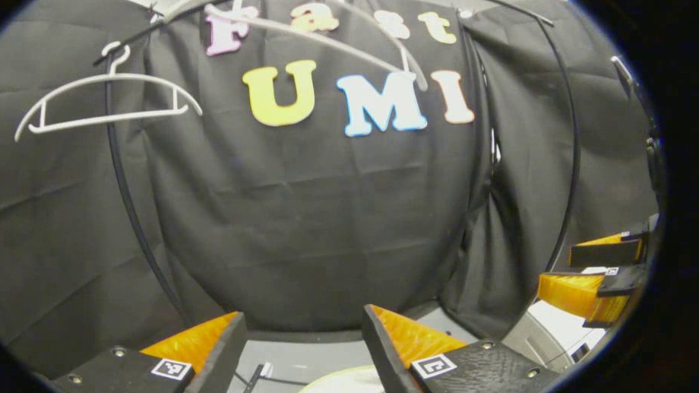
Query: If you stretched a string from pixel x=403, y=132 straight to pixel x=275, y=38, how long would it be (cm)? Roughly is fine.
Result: approx 75 centimeters
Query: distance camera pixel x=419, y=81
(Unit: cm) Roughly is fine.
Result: It's roughly 100 centimeters from the lens.
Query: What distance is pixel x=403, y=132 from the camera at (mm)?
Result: Maybe 1026 millimeters.
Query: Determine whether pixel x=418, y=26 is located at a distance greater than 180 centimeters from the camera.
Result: Nope.
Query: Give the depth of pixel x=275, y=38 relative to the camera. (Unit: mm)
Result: Close to 835 millimeters.
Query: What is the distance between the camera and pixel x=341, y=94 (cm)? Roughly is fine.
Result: Its depth is about 95 centimeters.
